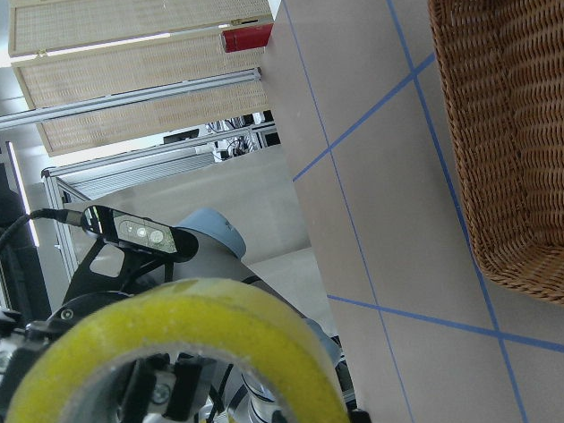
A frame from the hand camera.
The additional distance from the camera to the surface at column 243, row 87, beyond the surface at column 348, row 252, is 0.78 m.
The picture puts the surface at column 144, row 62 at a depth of 1.67 m.
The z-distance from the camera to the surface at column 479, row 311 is 0.62 m.
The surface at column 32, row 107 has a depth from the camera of 1.60 m.
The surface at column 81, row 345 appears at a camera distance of 0.11 m.
